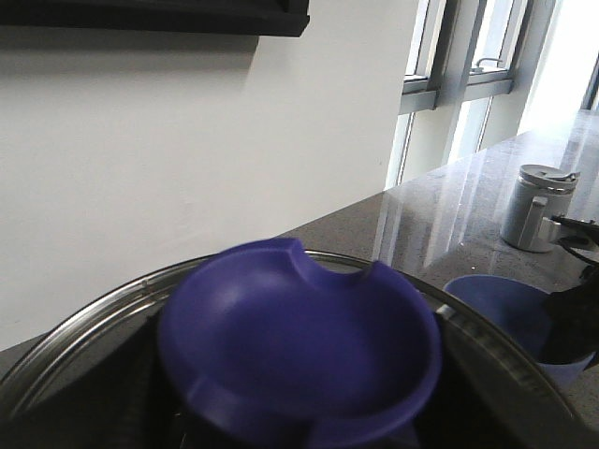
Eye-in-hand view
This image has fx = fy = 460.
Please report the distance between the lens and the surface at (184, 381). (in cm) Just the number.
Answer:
8.5
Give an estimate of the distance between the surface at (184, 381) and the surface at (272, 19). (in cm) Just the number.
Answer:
42.9
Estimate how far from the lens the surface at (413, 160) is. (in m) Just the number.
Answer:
1.681
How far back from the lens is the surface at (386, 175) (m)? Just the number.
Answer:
0.888
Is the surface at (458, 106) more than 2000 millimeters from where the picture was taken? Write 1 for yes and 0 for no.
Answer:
0
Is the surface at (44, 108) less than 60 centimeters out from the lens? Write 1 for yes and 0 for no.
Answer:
1
